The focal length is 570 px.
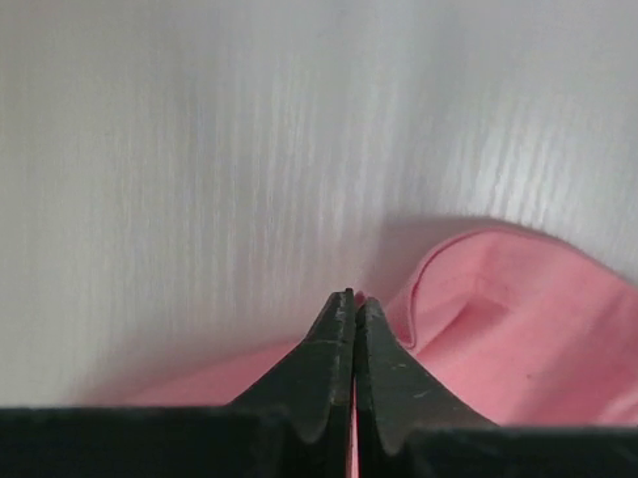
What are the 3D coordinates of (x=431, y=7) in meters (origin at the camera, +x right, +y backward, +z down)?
(0.033, -0.161, -0.067)

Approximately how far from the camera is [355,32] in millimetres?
163

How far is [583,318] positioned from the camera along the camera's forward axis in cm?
19.2

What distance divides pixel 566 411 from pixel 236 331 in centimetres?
12.2

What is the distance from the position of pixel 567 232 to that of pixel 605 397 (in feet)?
0.212

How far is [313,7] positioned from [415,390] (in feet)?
0.386

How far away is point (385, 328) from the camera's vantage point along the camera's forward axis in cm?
11.9

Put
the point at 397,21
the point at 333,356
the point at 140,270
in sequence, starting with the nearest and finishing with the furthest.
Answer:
the point at 333,356, the point at 397,21, the point at 140,270

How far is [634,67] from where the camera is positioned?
167mm

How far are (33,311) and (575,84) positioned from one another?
0.186m

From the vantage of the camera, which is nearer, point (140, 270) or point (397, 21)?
point (397, 21)

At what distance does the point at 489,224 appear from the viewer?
0.599 feet

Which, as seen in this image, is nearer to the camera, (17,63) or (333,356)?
(333,356)

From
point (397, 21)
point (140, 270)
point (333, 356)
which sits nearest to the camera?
point (333, 356)

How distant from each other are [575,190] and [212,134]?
11.7cm

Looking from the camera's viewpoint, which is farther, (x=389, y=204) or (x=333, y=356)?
(x=389, y=204)

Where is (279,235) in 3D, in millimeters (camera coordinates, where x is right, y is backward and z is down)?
(-12, -182, -1)

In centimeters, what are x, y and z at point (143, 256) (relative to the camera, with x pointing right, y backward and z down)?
(-5.5, -18.3, 0.5)

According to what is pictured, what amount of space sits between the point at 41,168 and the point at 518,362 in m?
0.168

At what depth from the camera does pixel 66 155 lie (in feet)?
0.566

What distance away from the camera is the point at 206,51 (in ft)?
0.537

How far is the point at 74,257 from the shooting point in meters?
0.183

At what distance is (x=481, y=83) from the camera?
168 millimetres
